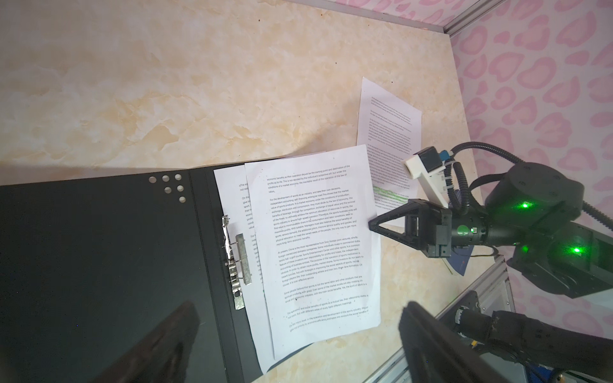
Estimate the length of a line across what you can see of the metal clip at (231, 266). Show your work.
True span ≈ 13.3 cm
Edge pixels: (222, 216), (240, 309)
Span in pixels = sqrt((240 - 222)^2 + (309 - 216)^2) = 95 px
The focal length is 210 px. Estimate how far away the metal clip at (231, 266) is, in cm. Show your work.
Distance = focal length * true span / span in pixels = 210 * 13.3 / 95 = 29.4 cm
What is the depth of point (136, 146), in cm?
28.2
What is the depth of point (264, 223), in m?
0.350
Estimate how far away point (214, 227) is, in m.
0.315
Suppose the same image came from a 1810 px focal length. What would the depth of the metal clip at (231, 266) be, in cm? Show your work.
Distance = focal length * true span / span in pixels = 1810 * 13.3 / 95 = 253.4 cm
